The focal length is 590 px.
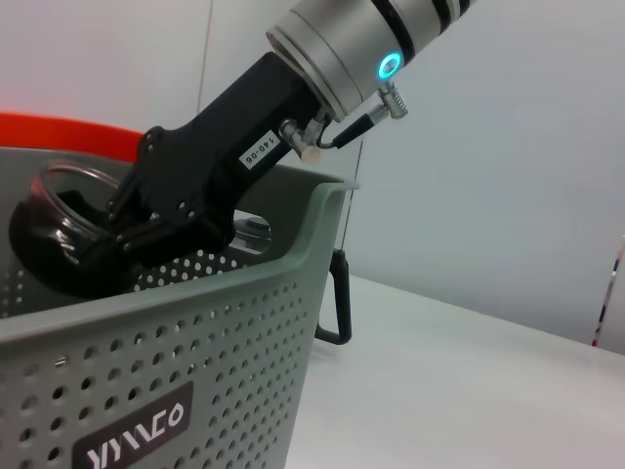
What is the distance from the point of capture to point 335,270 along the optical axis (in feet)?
1.822

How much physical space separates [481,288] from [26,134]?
660 millimetres

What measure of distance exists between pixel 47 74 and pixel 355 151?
55.8 centimetres

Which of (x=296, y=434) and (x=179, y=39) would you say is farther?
(x=179, y=39)

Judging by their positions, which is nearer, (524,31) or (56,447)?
(56,447)

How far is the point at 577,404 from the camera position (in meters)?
0.579

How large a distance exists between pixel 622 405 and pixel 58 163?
56.1 centimetres

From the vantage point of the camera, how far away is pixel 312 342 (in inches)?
13.68

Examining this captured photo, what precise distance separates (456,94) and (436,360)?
416 millimetres

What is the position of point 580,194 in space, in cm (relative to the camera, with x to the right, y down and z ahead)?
(37.1, -5.9, 81.3)

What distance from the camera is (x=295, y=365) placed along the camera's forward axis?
0.335 meters

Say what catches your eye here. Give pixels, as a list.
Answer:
- teacup (54, 230)

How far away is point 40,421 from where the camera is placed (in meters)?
0.177

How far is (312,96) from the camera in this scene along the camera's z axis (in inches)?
11.77

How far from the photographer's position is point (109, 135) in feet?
1.457

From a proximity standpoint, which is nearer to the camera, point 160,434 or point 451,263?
point 160,434

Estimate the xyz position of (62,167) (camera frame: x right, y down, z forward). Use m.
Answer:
(-0.175, -0.051, 0.431)

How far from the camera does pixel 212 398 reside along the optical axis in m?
0.255
